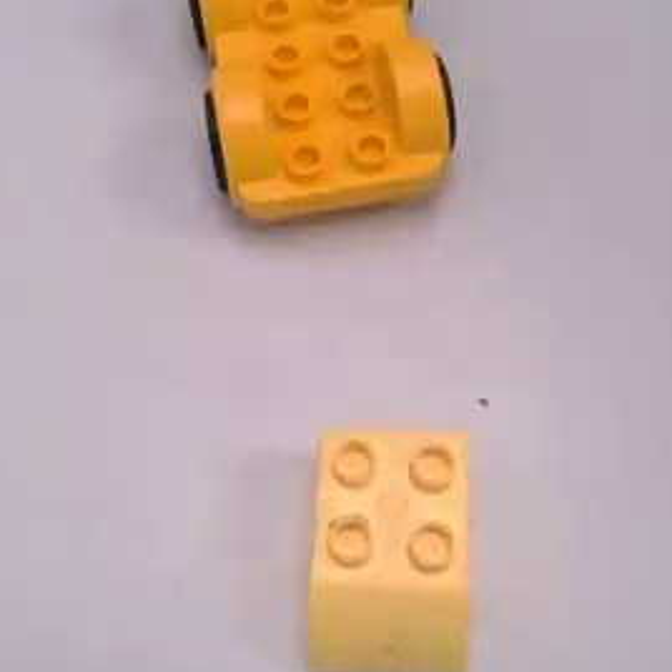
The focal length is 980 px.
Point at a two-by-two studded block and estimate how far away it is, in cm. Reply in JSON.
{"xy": [389, 600], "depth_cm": 19.4}
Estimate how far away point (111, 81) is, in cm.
28.3
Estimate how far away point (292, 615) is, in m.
0.21
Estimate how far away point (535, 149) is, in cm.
26.5
